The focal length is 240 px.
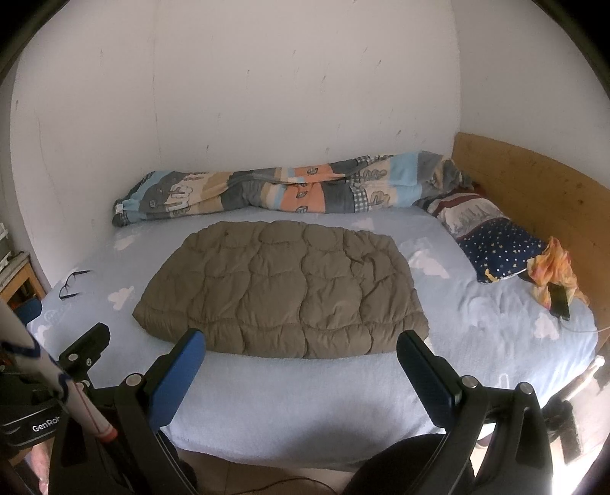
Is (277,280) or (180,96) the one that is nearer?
(277,280)

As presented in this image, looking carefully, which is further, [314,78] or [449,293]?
[314,78]

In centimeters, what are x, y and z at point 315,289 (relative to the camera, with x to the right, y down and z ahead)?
(2.4, 4.5, 38.4)

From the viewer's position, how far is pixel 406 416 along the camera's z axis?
0.281 metres

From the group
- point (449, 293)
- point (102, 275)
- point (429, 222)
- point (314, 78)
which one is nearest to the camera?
point (449, 293)

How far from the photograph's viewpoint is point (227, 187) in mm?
934

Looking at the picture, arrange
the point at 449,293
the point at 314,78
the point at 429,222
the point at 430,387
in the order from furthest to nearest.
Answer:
the point at 314,78 > the point at 429,222 > the point at 449,293 > the point at 430,387

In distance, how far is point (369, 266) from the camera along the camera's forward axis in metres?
0.440

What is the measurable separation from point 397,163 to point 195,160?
1.184m

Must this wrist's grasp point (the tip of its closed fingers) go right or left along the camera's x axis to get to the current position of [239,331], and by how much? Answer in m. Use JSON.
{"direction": "left", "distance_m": 0.097}

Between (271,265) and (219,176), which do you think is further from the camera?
(219,176)

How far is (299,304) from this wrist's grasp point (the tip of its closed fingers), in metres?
0.239

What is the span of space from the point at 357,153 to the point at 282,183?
597 mm

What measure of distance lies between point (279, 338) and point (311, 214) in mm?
651

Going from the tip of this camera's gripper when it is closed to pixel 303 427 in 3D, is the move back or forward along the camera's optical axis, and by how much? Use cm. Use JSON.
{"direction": "forward", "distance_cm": 15.4}

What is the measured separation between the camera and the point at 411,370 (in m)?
0.091

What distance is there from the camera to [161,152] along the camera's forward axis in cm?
124.4

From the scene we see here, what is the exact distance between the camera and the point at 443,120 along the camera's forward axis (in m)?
1.069

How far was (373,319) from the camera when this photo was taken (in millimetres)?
350

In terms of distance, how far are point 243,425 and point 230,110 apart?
4.781 ft

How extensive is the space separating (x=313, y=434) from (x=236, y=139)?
143.0 centimetres

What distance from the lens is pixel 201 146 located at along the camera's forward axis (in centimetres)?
124.6

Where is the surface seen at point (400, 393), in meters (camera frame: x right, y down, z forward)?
(0.159, 0.209, 0.309)

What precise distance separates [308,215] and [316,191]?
10.9 cm

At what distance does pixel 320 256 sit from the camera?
0.446 meters

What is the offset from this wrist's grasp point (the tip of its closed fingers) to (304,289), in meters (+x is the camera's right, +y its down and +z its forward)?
(0.005, 0.008, 0.256)

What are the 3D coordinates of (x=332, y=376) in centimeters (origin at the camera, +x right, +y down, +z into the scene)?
(5.1, 18.2, 34.3)
